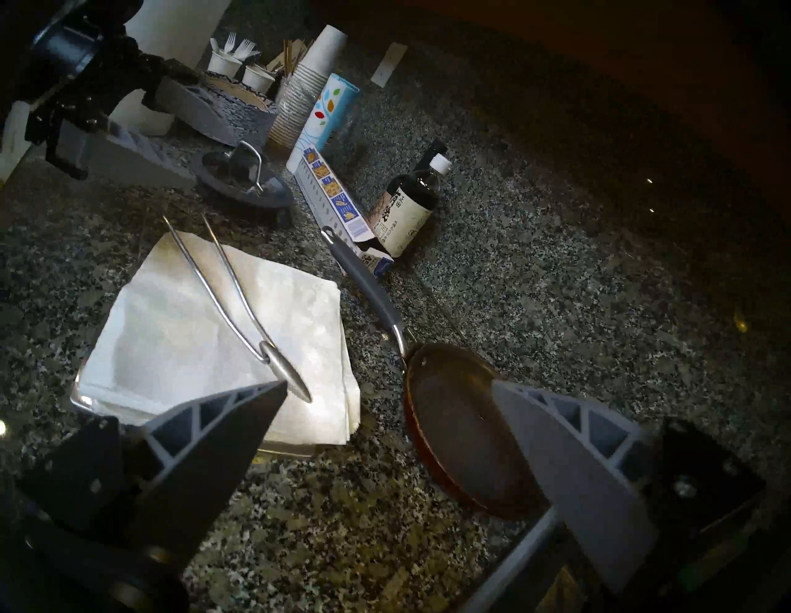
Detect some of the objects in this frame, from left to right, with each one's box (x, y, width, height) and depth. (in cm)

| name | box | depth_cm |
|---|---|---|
| white paper towel | [79, 233, 281, 211] | 16.8 |
| metal tongs | [163, 215, 149, 188] | 21.1 |
| small white cup | [207, 51, 35, 27] | 66.5 |
| white plastic fork | [234, 39, 21, 21] | 76.7 |
| small white cup | [242, 64, 33, 30] | 71.5 |
| stack of paper cups | [269, 25, 78, 123] | 64.6 |
| stack of paper cups | [286, 74, 74, 99] | 53.6 |
| small white cup | [300, 25, 47, 53] | 60.0 |
| frying pan | [321, 227, 227, 292] | 31.8 |
| dark glass bottle | [369, 154, 82, 103] | 47.8 |

